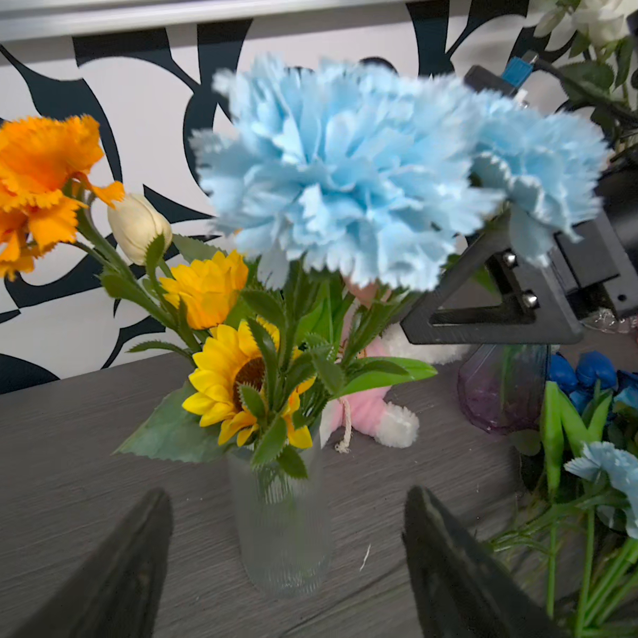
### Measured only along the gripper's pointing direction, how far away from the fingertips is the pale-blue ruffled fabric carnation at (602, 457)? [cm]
15.3 cm.

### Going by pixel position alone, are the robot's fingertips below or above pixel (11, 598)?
Above.

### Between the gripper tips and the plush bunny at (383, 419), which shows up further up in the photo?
The plush bunny at (383, 419).

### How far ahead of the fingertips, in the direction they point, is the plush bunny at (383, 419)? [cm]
23.6 cm.

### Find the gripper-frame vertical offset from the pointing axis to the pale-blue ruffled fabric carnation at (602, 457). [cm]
Down 15.5 cm.

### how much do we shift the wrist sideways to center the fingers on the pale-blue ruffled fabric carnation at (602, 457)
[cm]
Right 27.2 cm.

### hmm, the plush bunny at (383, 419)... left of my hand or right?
Right.

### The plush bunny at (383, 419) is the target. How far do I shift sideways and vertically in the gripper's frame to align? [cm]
Right 11.3 cm, down 19.3 cm.

